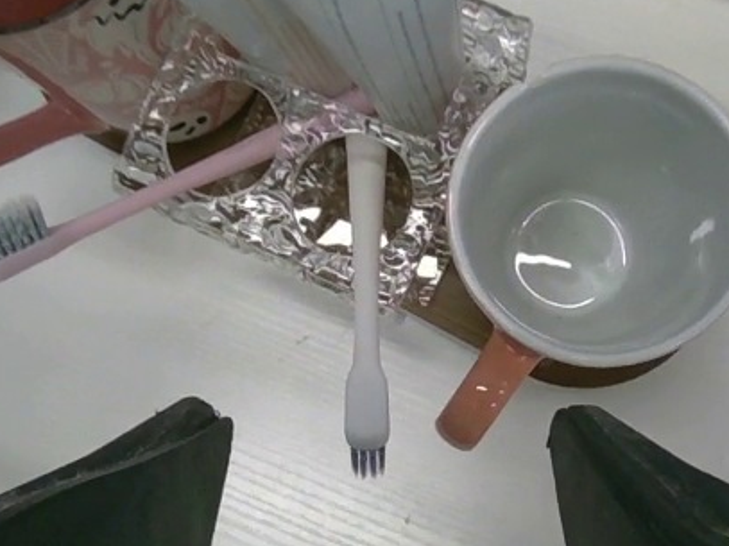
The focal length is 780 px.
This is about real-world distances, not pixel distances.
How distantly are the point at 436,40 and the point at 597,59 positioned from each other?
4.4 cm

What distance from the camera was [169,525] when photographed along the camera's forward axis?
115mm

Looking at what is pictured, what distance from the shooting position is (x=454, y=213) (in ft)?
0.678

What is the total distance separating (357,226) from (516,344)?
5.8 centimetres

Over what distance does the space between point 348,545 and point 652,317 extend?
0.174m

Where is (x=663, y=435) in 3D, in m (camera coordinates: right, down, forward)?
(0.125, 0.068, 0.313)

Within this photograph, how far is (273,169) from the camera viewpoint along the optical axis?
0.240 m

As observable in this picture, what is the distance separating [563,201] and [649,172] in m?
0.057

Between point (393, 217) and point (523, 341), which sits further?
point (393, 217)

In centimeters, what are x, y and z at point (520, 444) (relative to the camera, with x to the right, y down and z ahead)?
(6.6, 7.3, 32.2)

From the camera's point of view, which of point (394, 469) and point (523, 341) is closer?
point (523, 341)

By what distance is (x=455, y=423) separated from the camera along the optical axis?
0.740 feet

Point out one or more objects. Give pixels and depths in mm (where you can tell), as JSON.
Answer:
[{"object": "pink handle", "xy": [488, 392], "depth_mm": 220}, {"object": "white toothbrush", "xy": [366, 296]}, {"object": "crinkled glass holder", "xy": [495, 49]}, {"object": "pink toothbrush", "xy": [133, 197], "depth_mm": 231}]

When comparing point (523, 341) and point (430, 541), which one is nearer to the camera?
point (523, 341)

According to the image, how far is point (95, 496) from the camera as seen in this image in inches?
3.71

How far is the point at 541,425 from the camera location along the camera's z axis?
321 millimetres

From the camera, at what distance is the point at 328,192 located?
23.8 centimetres

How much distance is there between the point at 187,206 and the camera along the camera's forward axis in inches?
9.69
